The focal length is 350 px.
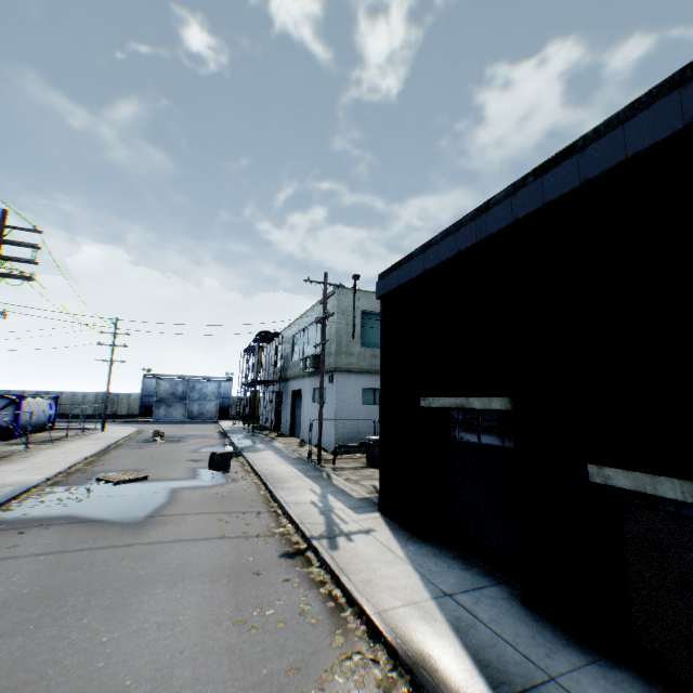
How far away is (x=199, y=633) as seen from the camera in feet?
16.3

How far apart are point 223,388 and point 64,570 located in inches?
1797

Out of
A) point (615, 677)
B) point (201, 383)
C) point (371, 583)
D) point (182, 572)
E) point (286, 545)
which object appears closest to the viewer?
point (615, 677)

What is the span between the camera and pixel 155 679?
163 inches

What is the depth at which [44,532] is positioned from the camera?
27.7 feet

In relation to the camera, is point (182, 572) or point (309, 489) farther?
point (309, 489)

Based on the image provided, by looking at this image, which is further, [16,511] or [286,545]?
[16,511]

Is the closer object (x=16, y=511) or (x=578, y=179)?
(x=578, y=179)

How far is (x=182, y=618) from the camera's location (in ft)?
17.4

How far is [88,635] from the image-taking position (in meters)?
4.88

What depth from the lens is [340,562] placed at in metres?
6.82

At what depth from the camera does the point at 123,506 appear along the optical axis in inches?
416

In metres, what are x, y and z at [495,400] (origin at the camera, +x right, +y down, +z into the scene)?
(2.73, 0.98, 6.35)

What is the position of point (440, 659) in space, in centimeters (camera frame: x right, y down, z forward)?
(116, 389, 430)

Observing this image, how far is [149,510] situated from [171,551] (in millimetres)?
3351

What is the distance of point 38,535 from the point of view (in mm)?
8242

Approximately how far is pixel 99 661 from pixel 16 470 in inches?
560

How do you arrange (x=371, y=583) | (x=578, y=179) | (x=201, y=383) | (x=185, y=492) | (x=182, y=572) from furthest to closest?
(x=201, y=383) > (x=185, y=492) > (x=182, y=572) > (x=371, y=583) > (x=578, y=179)

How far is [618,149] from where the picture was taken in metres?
3.46

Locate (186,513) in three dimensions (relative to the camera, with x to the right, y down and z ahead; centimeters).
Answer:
(-462, 484, 1003)

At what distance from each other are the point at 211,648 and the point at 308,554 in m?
3.04

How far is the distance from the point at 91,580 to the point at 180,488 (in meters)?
6.66

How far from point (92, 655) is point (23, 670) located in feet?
2.30
